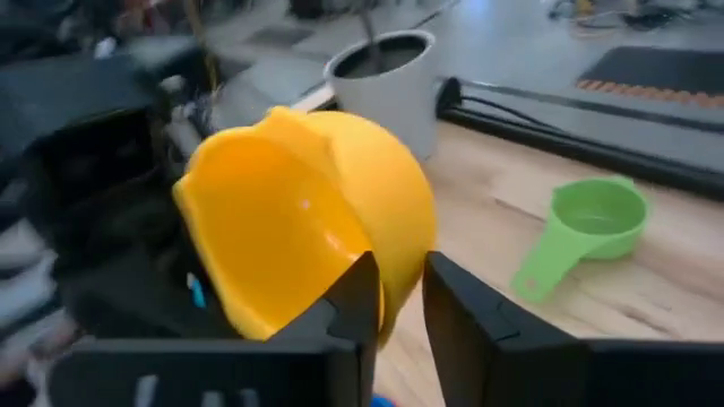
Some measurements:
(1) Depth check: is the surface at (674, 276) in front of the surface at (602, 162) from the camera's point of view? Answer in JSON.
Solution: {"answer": true}
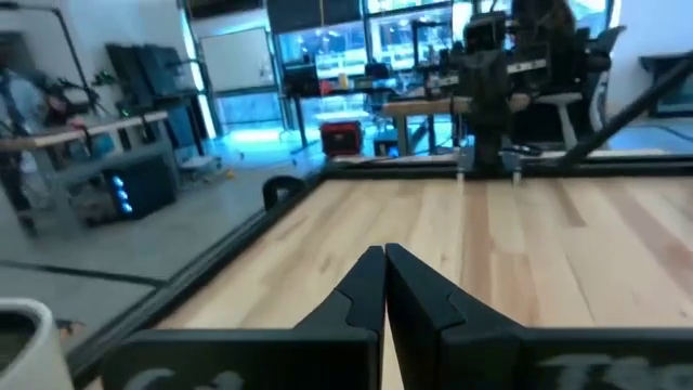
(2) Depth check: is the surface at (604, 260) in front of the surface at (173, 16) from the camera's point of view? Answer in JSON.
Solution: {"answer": true}
